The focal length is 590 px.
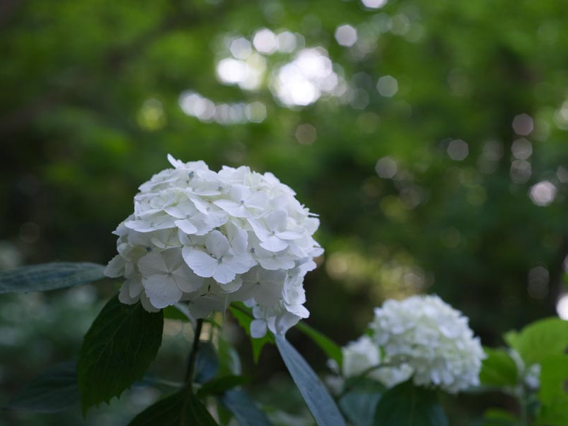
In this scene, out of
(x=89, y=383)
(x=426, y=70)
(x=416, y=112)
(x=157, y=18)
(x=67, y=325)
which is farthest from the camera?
(x=416, y=112)

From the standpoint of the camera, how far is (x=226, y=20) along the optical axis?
4035mm

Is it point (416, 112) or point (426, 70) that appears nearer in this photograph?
point (426, 70)

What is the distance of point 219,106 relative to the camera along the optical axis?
5.24m

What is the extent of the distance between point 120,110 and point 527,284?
4.46m

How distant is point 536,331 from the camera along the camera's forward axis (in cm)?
96

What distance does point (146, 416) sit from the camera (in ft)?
2.26

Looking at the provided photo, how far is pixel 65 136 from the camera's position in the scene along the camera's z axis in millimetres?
5550

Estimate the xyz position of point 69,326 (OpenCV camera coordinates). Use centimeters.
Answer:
(-123, 65, 342)

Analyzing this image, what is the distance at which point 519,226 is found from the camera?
5.01 metres

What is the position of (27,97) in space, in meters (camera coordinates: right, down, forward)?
(-1.92, -0.87, 4.46)

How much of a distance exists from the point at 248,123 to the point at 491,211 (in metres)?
2.31

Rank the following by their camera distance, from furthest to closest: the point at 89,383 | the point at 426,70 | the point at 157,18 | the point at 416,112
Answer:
1. the point at 416,112
2. the point at 426,70
3. the point at 157,18
4. the point at 89,383

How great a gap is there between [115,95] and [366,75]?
3.87 metres

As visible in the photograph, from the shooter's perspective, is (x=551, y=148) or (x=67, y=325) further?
(x=551, y=148)

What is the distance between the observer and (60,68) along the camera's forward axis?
175 inches

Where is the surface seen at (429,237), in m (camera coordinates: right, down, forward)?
(1.48, 0.25, 6.01)

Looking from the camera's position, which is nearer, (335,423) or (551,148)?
(335,423)

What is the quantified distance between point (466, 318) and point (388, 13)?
320 cm

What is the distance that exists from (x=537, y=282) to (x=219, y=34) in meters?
4.02

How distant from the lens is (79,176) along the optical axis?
4730mm

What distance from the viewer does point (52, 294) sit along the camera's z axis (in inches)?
207

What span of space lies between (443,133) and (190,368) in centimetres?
606
